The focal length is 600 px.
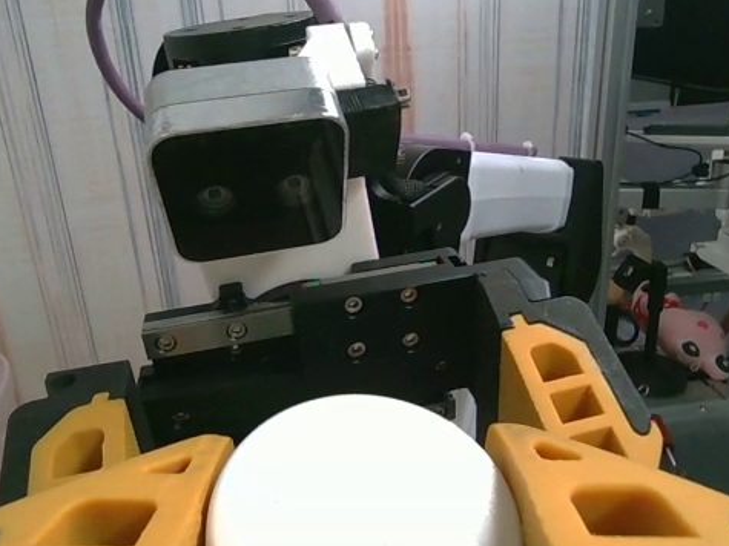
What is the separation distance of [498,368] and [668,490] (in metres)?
0.087

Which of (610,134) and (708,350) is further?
(708,350)

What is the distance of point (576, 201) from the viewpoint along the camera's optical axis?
1.520 feet

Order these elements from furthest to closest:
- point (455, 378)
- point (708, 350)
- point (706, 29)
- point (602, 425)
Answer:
point (708, 350)
point (706, 29)
point (455, 378)
point (602, 425)

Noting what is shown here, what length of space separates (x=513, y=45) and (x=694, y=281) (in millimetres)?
773

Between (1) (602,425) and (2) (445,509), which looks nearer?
(2) (445,509)

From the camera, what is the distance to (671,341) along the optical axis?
3.133 feet

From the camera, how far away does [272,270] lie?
17.6 cm

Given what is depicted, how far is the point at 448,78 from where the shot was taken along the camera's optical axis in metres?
0.697

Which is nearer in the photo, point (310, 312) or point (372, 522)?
point (372, 522)

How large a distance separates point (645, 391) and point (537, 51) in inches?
20.60

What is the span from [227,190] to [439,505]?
0.081m

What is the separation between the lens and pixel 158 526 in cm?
6.6

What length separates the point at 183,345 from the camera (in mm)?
168

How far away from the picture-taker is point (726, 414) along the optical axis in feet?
2.835

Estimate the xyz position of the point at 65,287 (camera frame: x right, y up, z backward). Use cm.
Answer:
(-36.9, -1.8, -72.7)

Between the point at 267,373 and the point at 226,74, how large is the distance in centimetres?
8.4

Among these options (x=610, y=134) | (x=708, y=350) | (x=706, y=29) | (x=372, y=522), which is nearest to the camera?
(x=372, y=522)

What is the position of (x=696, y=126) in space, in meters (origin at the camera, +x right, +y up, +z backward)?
(0.447, 0.198, -0.801)

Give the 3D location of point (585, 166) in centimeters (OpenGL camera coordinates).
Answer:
(16.9, 8.2, -45.8)

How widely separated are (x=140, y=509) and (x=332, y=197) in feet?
0.276

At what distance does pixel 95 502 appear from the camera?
0.072 meters

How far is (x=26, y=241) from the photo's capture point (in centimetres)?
69.9
